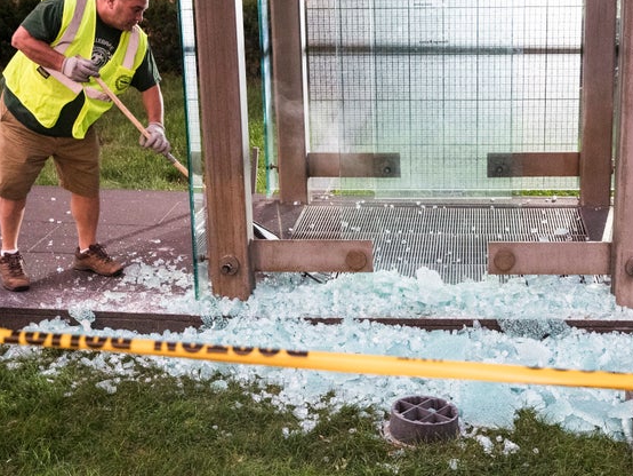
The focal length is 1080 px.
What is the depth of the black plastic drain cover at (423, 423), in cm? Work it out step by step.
Endpoints: (389, 419), (458, 419)
True size ≈ 24.8 cm
Size in pixels = 458 − 389 = 69 px
Distance = focal length × true size ÷ size in pixels = 1080 × 24.8 ÷ 69 = 388.2 cm
